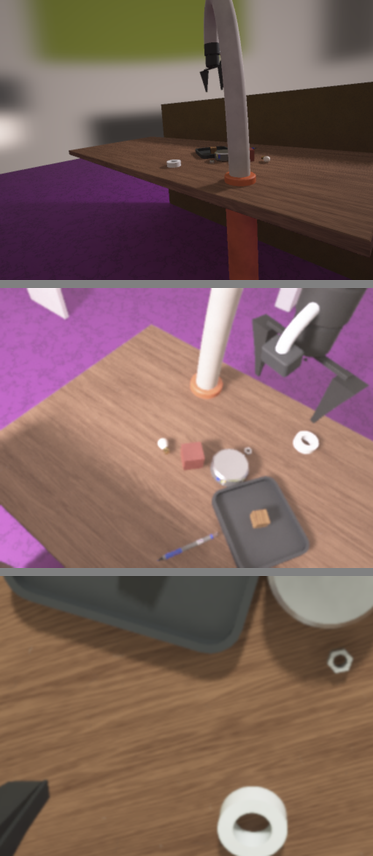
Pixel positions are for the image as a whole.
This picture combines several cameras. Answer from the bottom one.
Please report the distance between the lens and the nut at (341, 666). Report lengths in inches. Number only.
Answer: 15.2
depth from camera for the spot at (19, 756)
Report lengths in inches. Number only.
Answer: 18.2
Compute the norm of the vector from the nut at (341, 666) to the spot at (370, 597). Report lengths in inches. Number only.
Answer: 2.6
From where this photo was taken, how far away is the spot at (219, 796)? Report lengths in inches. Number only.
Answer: 17.7
